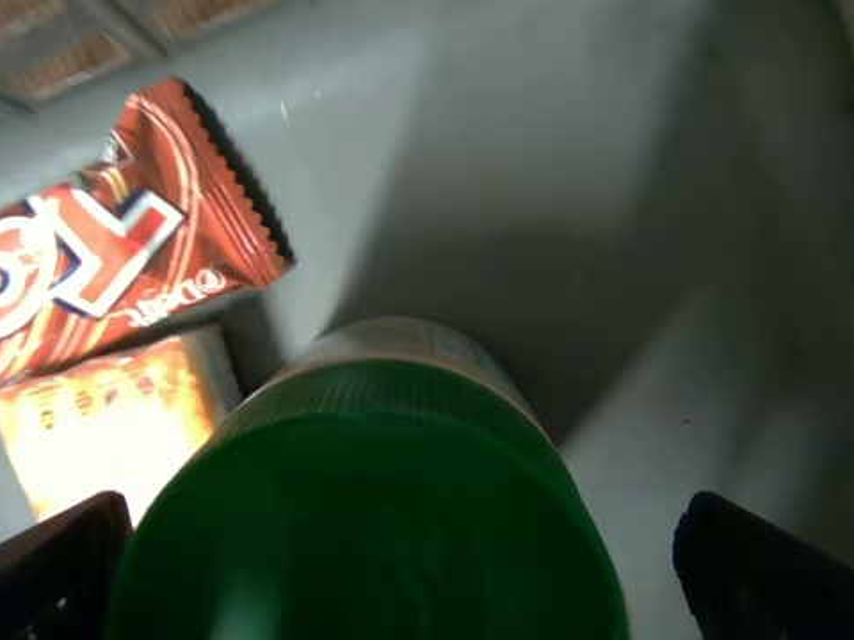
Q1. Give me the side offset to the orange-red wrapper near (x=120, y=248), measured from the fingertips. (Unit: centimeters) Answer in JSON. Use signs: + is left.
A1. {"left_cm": 6.1}

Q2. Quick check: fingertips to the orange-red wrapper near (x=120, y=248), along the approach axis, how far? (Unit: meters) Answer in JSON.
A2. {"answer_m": 0.051}

